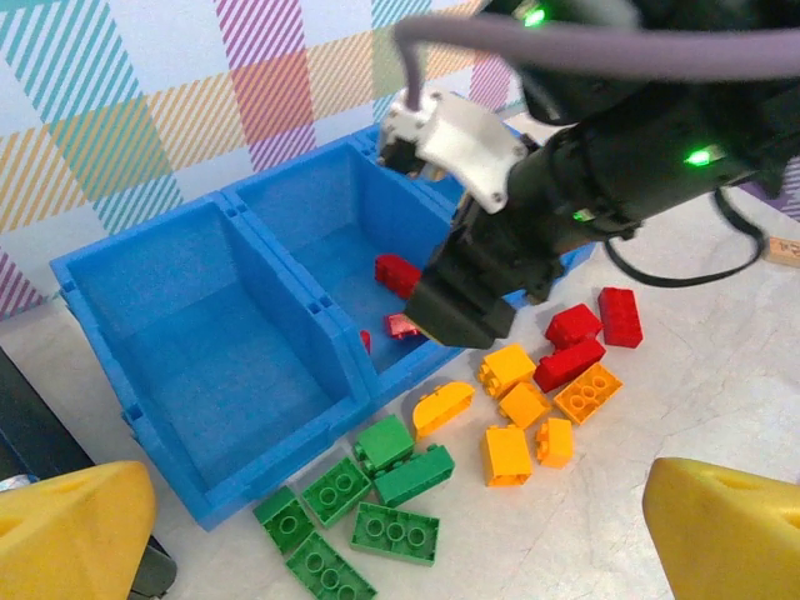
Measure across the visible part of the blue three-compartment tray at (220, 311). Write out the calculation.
Real size ≈ 25.0 cm
Edge pixels: (233, 184), (353, 426)
Size in pixels = √((353 - 233)² + (426 - 184)²) = 270 px
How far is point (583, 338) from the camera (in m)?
0.473
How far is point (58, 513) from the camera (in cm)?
6.9
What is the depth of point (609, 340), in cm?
50.0
